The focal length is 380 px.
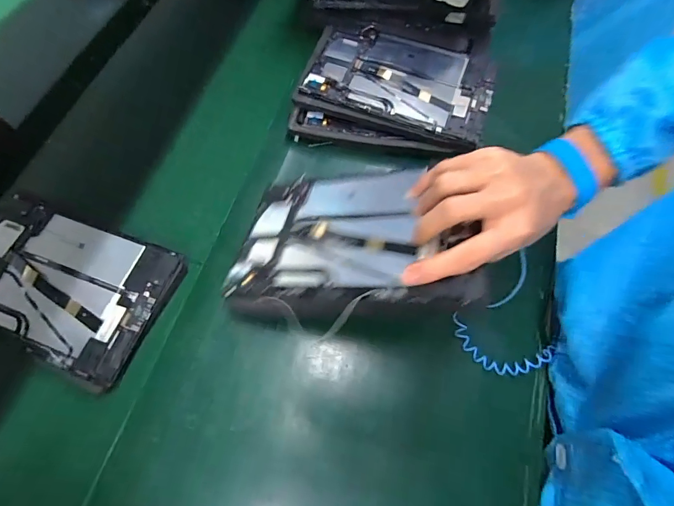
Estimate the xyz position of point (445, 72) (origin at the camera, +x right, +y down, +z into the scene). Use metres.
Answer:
(0.147, -0.250, 0.515)

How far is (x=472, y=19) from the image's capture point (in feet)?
1.711

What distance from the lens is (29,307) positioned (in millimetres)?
396

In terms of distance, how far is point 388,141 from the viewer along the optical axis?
49.5 centimetres

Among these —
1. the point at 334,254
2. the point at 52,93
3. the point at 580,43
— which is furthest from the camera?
the point at 580,43

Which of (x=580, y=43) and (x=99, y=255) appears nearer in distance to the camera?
(x=99, y=255)

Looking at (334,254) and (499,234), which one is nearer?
(499,234)

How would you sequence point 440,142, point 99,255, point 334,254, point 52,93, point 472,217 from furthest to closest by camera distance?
point 52,93
point 440,142
point 99,255
point 334,254
point 472,217

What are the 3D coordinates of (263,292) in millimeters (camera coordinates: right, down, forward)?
(-73, 37, 368)

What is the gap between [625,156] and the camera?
1.063 ft

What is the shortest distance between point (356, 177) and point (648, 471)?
30.6 cm

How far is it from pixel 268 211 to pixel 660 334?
35.2 cm

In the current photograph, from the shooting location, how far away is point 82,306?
400 millimetres

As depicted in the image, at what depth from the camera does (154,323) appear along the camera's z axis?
394 mm

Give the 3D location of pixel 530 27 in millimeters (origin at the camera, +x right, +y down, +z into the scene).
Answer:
(398, -469, 782)

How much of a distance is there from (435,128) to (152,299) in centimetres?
39.1

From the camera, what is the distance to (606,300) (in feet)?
1.092

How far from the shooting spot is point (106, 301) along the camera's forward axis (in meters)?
0.404

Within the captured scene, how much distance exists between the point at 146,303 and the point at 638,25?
1.027m

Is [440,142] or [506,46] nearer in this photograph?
[440,142]

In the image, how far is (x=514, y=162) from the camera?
1.001ft

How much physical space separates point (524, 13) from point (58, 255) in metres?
0.909

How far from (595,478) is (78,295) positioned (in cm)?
48.8
